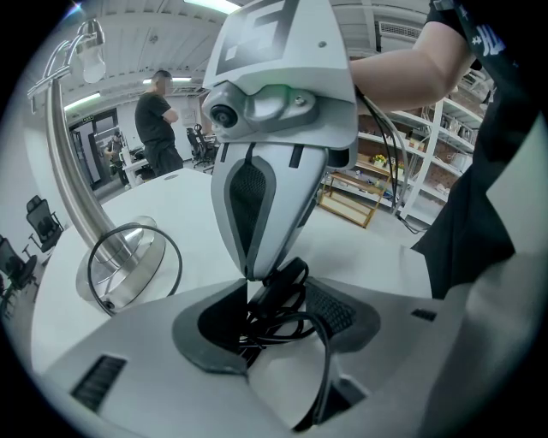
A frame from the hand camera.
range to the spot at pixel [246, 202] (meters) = 0.11
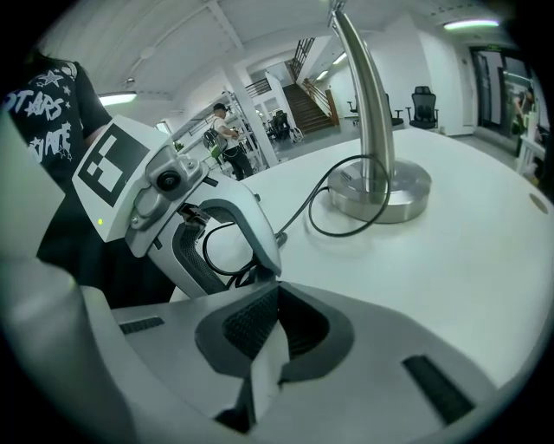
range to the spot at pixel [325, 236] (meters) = 0.15
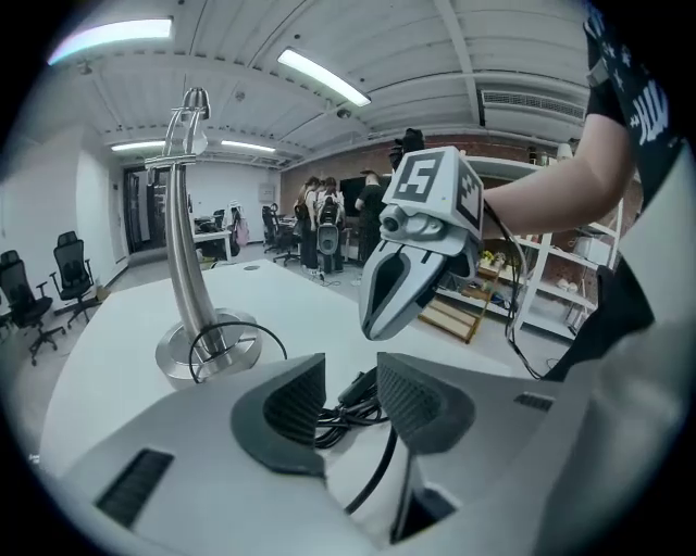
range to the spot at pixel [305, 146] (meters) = 3.45
